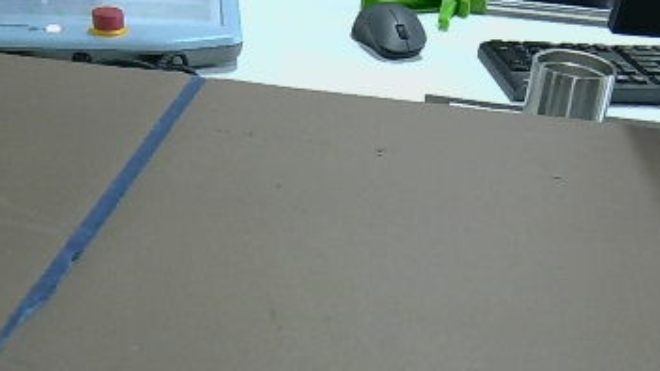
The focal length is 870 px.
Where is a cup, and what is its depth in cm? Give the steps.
Pixel: (568, 81)
Edges: (532, 79), (612, 88)
Apparent size = √((612 - 532)² + (88 - 79)²) = 81 px
Real size ≈ 5.4 cm
Depth = focal length × real size / apparent size = 870 × 5.4 / 81 = 58.0 cm
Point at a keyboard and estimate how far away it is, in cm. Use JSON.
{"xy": [657, 74], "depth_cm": 90.6}
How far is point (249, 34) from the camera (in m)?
0.947
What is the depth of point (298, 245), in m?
0.406
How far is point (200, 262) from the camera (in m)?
0.386
